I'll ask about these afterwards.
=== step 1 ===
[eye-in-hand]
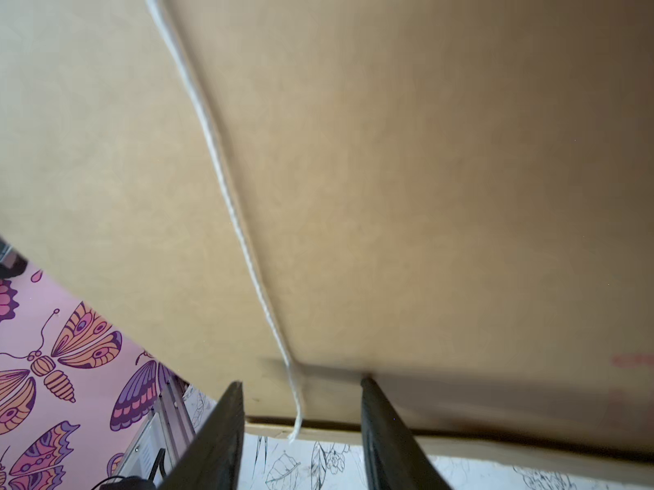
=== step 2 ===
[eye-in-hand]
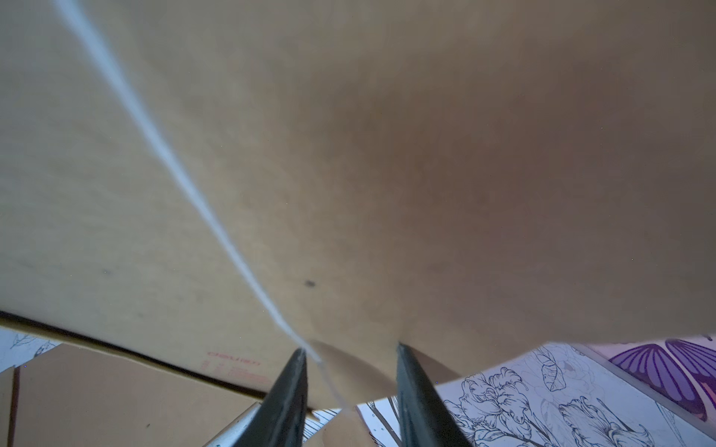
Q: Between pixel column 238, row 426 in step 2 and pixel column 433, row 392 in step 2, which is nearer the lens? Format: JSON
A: {"result": "pixel column 433, row 392 in step 2"}
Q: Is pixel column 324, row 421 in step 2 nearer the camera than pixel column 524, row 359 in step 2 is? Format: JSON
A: {"result": true}
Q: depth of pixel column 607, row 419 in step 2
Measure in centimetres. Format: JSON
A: {"result_cm": 31.4}
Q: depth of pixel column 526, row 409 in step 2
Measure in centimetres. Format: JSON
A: {"result_cm": 31.8}
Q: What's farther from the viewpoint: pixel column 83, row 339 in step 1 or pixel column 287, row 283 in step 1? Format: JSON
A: {"result": "pixel column 83, row 339 in step 1"}
